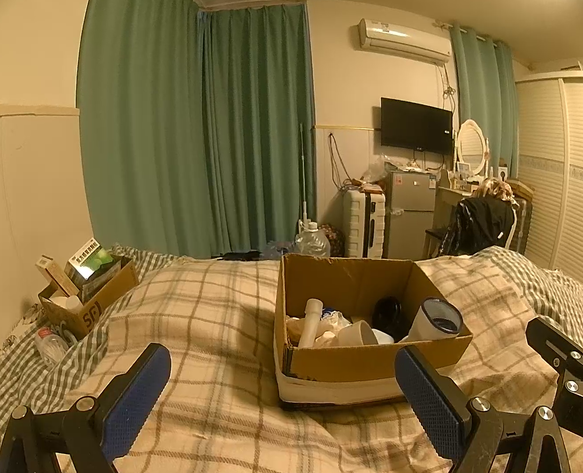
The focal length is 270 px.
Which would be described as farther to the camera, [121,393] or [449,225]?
[449,225]

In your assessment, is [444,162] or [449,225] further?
[444,162]

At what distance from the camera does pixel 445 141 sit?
212.2 cm

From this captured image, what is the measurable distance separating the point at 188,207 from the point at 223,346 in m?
1.576

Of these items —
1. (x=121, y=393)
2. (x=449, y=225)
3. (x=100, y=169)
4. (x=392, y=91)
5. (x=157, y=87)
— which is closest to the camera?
(x=121, y=393)

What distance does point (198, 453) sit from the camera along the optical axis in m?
0.161

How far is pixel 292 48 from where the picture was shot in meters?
2.005

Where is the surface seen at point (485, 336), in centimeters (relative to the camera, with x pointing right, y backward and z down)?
(30.1, -31.9, 14.1)

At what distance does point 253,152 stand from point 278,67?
82.2 centimetres

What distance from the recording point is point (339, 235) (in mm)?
2191

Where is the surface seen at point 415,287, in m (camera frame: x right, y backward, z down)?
(0.195, -0.391, 0.076)

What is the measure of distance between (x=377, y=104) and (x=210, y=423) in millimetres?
2483

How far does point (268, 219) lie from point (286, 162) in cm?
53.0

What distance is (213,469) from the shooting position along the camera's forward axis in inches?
5.74

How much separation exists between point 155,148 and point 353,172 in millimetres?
1596

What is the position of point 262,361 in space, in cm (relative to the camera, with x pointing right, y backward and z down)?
(-3.5, -30.8, 15.3)

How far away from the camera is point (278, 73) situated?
2085 millimetres

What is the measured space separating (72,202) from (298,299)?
2.391 ft

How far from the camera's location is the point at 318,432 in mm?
225

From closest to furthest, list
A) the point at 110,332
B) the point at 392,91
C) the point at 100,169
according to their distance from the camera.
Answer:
the point at 110,332 → the point at 100,169 → the point at 392,91

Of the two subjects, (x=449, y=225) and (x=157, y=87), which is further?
(x=449, y=225)

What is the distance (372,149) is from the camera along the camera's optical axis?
87.21 inches

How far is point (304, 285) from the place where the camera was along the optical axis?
40.2cm
